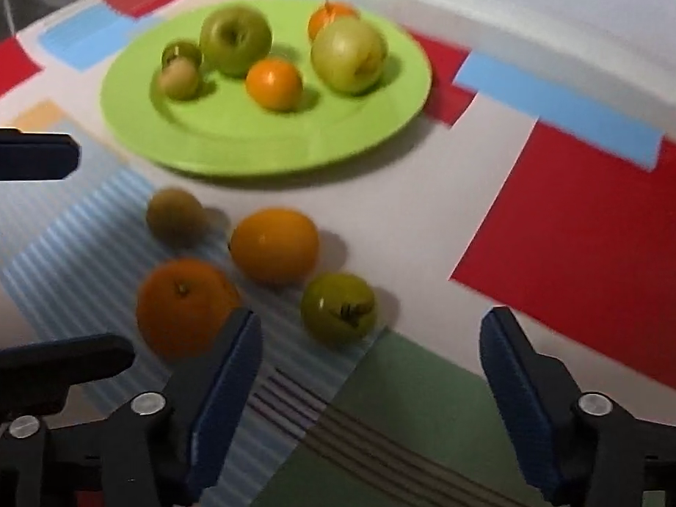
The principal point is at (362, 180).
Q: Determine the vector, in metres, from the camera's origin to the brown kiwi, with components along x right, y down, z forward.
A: (-0.085, 0.009, 0.184)
